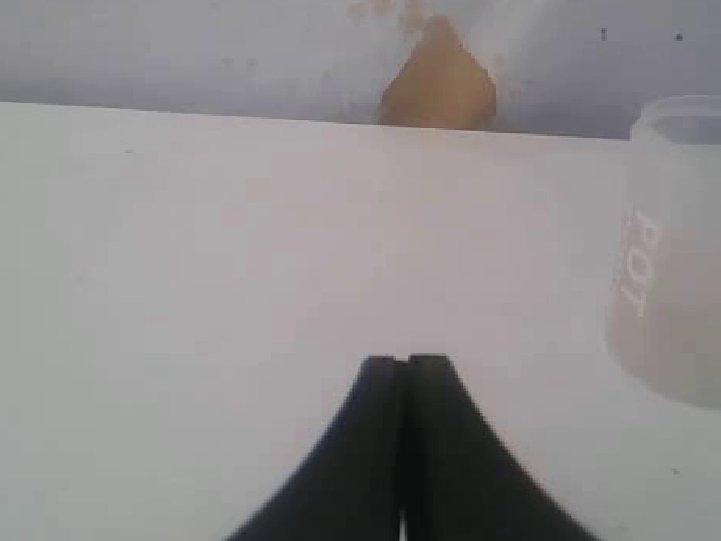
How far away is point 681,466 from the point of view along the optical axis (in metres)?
0.357

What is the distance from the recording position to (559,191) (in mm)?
571

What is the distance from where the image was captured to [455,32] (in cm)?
64.3

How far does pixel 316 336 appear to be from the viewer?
1.385 feet

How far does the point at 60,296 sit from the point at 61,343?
4.1 cm

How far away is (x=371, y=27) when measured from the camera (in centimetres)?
64.8

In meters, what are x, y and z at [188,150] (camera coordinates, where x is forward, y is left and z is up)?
(0.608, 0.135, 0.094)

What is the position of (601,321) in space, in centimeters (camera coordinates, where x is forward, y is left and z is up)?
(44.1, -13.7, -2.9)

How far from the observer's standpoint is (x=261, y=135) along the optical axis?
2.094ft

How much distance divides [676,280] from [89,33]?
537 millimetres

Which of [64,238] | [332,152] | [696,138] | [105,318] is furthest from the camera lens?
[332,152]

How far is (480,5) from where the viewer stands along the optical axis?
62.6 centimetres

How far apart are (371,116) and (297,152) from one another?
118 mm

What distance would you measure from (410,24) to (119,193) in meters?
0.279

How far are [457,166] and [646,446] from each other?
0.952 ft

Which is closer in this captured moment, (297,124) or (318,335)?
(318,335)

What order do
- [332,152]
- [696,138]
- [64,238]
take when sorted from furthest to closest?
[332,152] → [64,238] → [696,138]

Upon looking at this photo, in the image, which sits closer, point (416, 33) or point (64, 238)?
point (64, 238)

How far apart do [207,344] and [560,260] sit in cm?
22.7

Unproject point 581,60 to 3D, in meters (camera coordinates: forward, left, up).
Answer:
(0.652, -0.192, 0.183)

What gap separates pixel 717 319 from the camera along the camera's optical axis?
0.369 m

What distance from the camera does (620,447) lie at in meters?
0.364

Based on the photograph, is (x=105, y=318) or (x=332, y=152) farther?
(x=332, y=152)
